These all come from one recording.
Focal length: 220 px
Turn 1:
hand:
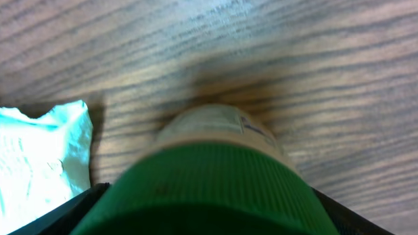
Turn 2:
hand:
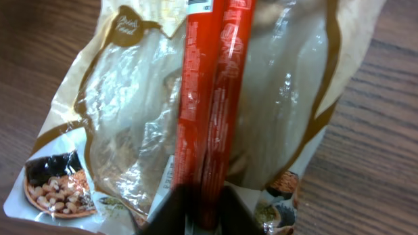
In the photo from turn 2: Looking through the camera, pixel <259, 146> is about 0.09m away.
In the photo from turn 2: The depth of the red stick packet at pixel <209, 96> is 0.08m.
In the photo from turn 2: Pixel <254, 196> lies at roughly 0.09m from the camera.
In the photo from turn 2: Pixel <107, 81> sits 0.11m from the camera.
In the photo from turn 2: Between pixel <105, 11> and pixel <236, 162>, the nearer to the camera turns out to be pixel <236, 162>.
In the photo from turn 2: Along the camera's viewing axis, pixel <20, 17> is 0.16m out.
